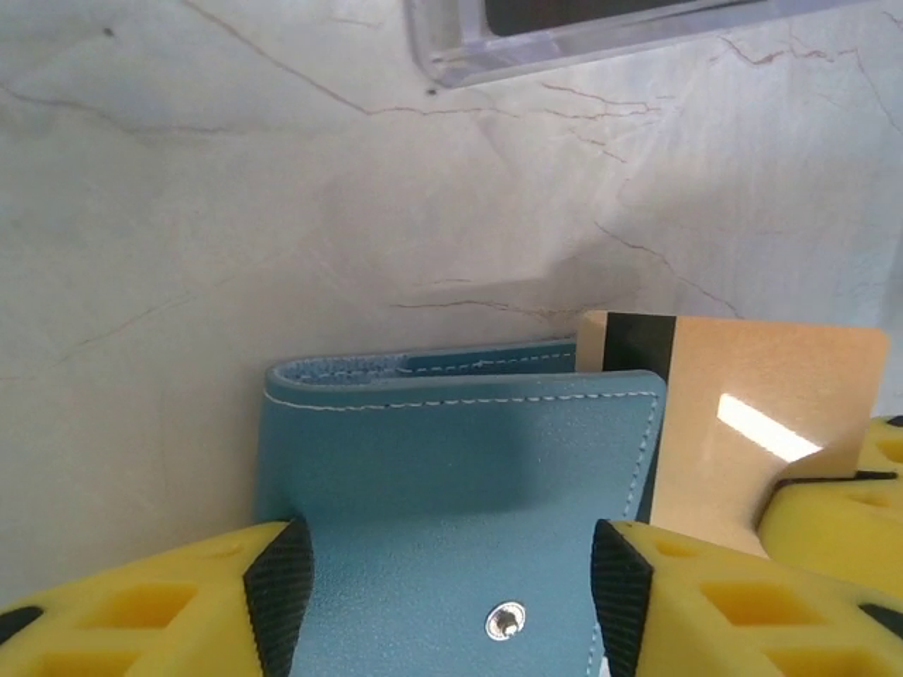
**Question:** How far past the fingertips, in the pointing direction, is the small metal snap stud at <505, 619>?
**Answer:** 0.7 cm

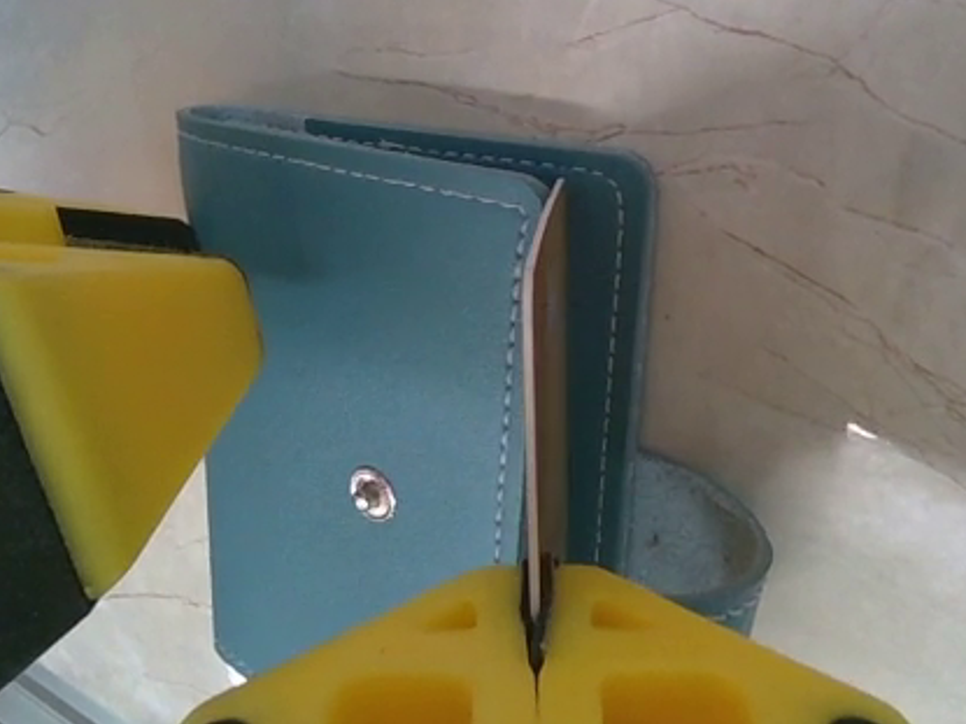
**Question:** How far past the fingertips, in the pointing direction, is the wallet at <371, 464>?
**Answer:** 4.2 cm

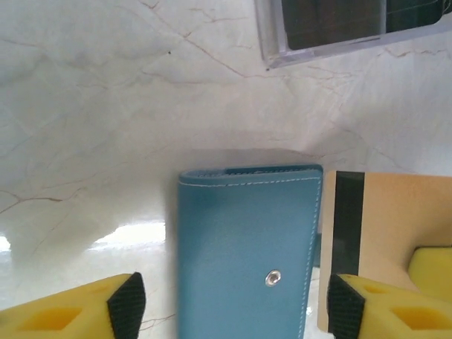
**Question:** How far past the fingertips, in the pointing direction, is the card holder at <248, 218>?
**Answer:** 3.9 cm

